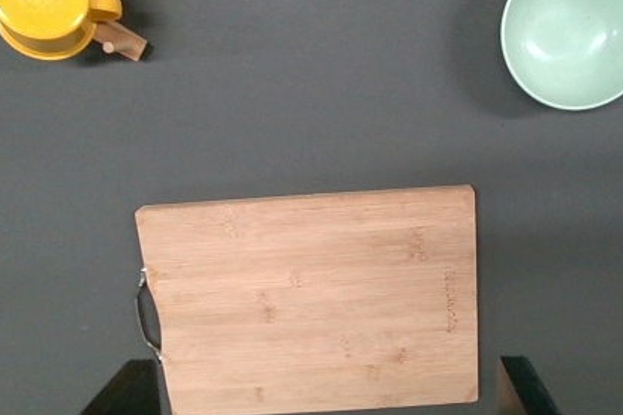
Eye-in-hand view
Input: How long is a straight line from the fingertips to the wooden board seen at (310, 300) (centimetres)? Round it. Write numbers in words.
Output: Forty-three centimetres
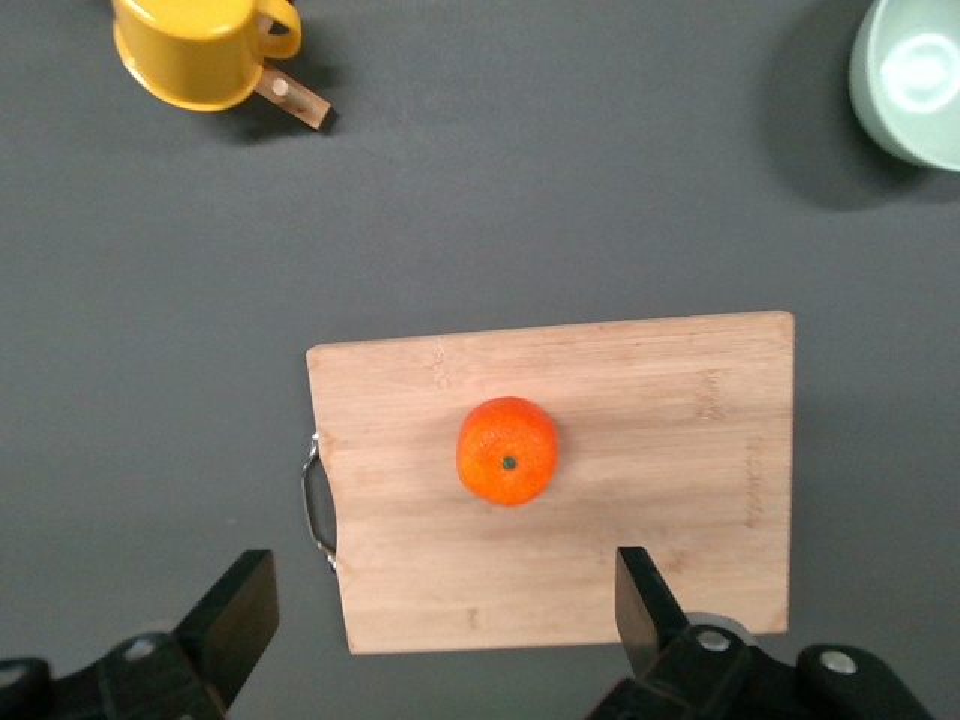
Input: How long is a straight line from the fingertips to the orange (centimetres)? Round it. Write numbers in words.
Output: Nineteen centimetres
